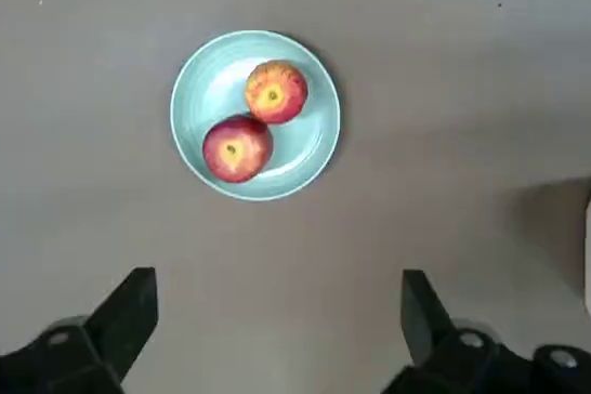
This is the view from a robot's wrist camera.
The plate located at (309, 145) lies ahead of the gripper tips, along the gripper axis, by 355 mm.
Measured left/right from the fingertips, the plate located at (309, 145) sits 8 mm to the right.
